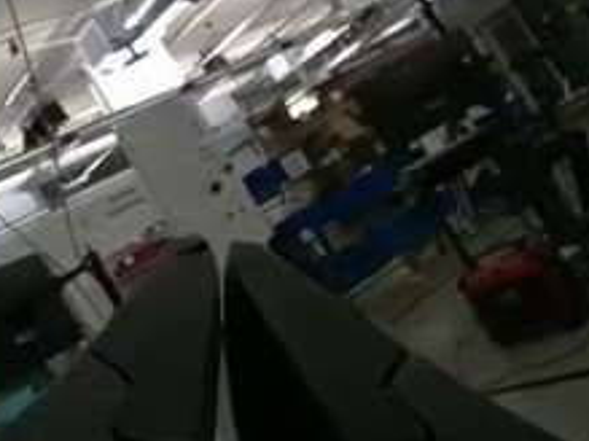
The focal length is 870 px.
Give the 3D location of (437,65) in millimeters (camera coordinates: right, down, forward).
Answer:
(733, -823, 4726)

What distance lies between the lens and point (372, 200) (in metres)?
4.676

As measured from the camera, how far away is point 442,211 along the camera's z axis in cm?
466.4

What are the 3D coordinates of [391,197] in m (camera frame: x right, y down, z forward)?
(0.479, -0.127, 4.674)

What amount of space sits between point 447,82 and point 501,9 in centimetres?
50.5

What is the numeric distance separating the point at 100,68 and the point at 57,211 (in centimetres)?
87.1

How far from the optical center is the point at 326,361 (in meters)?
0.075

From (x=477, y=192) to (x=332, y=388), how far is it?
4.675 meters

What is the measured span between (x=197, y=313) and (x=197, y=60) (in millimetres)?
5141

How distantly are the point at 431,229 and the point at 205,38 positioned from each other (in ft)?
5.552

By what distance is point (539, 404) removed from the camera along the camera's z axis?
11.182 feet

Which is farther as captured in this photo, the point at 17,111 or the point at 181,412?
the point at 17,111

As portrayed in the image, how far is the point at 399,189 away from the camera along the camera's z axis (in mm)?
4648

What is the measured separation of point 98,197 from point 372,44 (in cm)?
179.5

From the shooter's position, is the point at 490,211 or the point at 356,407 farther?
the point at 490,211

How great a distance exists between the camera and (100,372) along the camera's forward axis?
0.070m

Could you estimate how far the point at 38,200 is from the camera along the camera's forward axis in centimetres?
497.2

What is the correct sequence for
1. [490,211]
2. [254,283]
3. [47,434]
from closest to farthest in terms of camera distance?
[47,434]
[254,283]
[490,211]

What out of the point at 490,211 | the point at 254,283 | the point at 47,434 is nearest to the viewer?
the point at 47,434

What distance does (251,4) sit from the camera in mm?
5068

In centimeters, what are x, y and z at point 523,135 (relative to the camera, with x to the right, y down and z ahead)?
(112.1, -43.7, 460.2)

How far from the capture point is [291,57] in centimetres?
504.9

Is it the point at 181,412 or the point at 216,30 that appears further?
the point at 216,30
